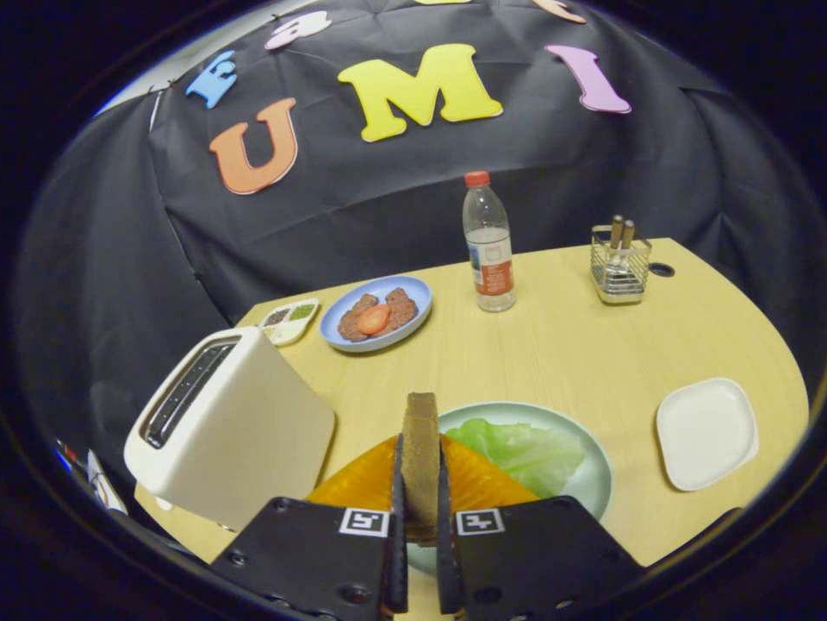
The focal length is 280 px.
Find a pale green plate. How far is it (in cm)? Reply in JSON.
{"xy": [589, 486], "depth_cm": 15.2}
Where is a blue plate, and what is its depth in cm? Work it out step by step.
Position in the image: (409, 283)
Edge pixels: (322, 335), (430, 294)
Apparent size = √((430 − 322)² + (335 − 294)²) = 116 px
Real size ≈ 20.9 cm
Distance = focal length × real size ÷ apparent size = 280 × 20.9 ÷ 116 = 50.4 cm
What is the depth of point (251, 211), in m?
0.650
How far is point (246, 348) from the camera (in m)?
0.198
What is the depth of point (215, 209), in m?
0.622
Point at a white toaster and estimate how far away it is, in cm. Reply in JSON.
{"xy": [226, 447], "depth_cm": 13.7}
